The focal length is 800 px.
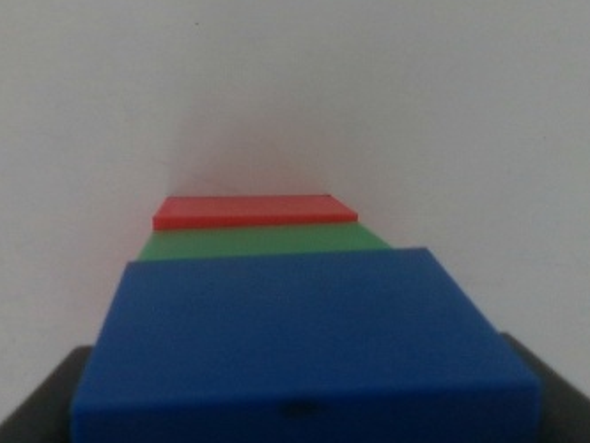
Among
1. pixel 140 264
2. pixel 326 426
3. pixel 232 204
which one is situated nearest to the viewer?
pixel 326 426

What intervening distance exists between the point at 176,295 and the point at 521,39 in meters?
0.161

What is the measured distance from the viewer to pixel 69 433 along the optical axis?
0.302 ft

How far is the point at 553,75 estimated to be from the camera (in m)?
0.243

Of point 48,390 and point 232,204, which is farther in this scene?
point 232,204

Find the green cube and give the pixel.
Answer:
[263,243]

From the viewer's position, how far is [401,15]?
0.781 feet

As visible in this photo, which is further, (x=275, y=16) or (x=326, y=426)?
(x=275, y=16)

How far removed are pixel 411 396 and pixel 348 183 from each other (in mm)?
153

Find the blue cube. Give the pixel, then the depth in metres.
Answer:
[305,378], 0.094 metres

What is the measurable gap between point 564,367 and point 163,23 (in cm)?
16.1

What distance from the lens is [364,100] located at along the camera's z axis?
0.240 metres

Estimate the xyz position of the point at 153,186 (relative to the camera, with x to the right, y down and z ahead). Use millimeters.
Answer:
(-42, -10, 236)

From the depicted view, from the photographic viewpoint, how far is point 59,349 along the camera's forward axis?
23.9 centimetres

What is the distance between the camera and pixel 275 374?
9.4 centimetres

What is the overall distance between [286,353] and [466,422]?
2.3 centimetres

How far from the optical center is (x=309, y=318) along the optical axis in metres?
0.113

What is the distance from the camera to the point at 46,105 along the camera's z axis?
23.1 cm

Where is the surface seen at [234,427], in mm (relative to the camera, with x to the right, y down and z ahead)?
(-7, 23, 90)
